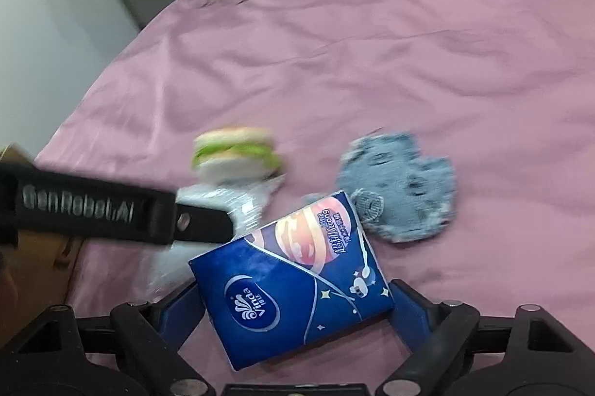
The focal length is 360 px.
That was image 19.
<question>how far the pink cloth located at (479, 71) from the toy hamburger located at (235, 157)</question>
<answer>Straight line: 0.170 meters.</answer>
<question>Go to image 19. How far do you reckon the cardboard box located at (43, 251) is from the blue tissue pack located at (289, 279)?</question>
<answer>Straight line: 0.207 meters.</answer>
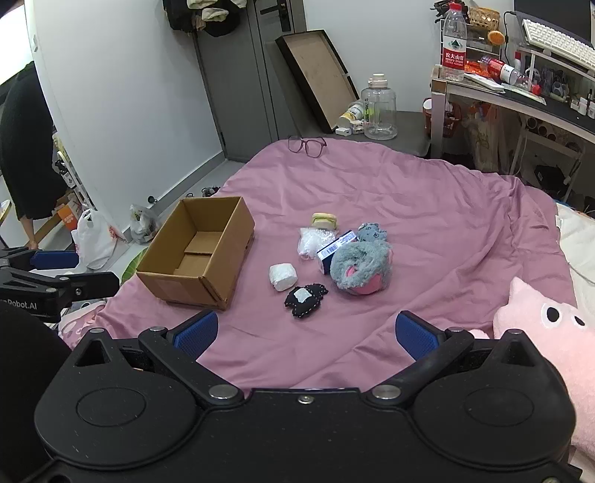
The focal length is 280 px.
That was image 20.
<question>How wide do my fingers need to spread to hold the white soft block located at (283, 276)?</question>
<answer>Maybe 0.048 meters.</answer>
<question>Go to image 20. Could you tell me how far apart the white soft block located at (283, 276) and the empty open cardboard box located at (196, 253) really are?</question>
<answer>They're about 0.225 meters apart.</answer>
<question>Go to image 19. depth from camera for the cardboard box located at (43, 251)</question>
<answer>Close to 0.218 meters.</answer>
